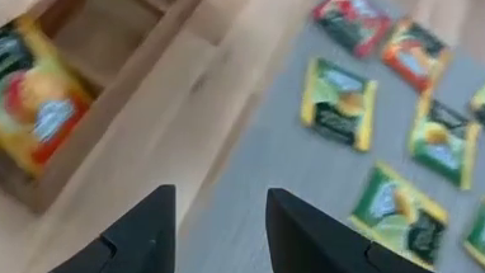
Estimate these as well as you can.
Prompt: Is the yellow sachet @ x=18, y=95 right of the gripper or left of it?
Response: In the photo, the yellow sachet @ x=18, y=95 is found to the left of the gripper.

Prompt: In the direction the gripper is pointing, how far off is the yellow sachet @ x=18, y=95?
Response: Ignoring sideways offset, the yellow sachet @ x=18, y=95 is ahead of the fingertips along the gripper's pointing direction by 12.9 cm.

